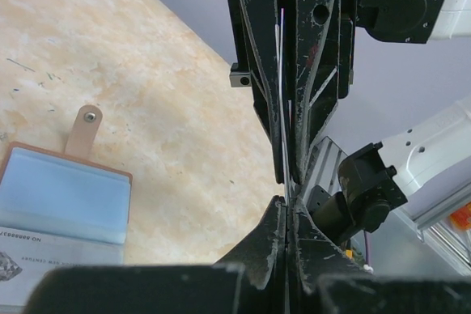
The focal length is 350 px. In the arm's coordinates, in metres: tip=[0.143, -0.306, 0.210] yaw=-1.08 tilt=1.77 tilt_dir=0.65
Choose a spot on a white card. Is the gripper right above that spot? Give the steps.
White card: pixel (25, 252)
Going straight down, the gripper lands: below the image
Error right in the image ≈ -0.089 m
Error up in the image ≈ 0.048 m
Image right, in the arm's axes = (cos(yaw), sin(yaw)) = (cos(-1.08), sin(-1.08)) = (0.471, -0.882)
Image up, in the arm's axes = (-sin(yaw), cos(yaw)) = (0.882, 0.471)
Move = error right × image right + error up × image up = -0.089 × (0.471, -0.882) + 0.048 × (0.882, 0.471) = (0.000, 0.101) m
New position = tip + move = (0.143, -0.306) + (0.000, 0.101) = (0.143, -0.205) m
Length of the move = √(0.000² + 0.101²) = 0.101 m
Lined up (within 0.02 m)? 0.101 ≥ 0.02, so no
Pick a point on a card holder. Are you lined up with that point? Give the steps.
Card holder: pixel (53, 218)
Going straight down, the gripper lands: below the image
Error right in the image ≈ -0.088 m
Error up in the image ≈ 0.082 m
Image right, in the arm's axes = (cos(yaw), sin(yaw)) = (cos(-1.08), sin(-1.08)) = (0.471, -0.882)
Image up, in the arm's axes = (-sin(yaw), cos(yaw)) = (0.882, 0.471)
Move = error right × image right + error up × image up = -0.088 × (0.471, -0.882) + 0.082 × (0.882, 0.471) = (0.031, 0.116) m
New position = tip + move = (0.143, -0.306) + (0.031, 0.116) = (0.174, -0.190) m
Length of the move = √(0.031² + 0.116²) = 0.120 m
Lined up (within 0.02 m)? 0.120 ≥ 0.02, so no
